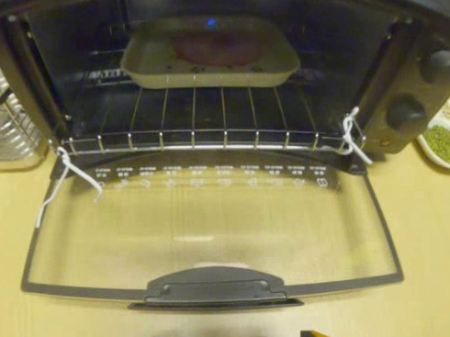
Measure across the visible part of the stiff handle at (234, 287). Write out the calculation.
Actual size: about 9.6 cm
Opposite edges: (147, 287), (286, 287)
Apparent size = 286 - 147 = 139 px
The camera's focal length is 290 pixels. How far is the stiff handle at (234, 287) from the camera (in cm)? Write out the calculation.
Depth = focal length * actual size / apparent size = 290 * 9.6 / 139 = 20.0 cm
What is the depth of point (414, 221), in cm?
24.7
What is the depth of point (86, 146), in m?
0.225
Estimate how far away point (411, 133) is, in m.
0.212
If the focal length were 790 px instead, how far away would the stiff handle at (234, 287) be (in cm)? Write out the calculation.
Depth = focal length * actual size / apparent size = 790 * 9.6 / 139 = 54.6 cm
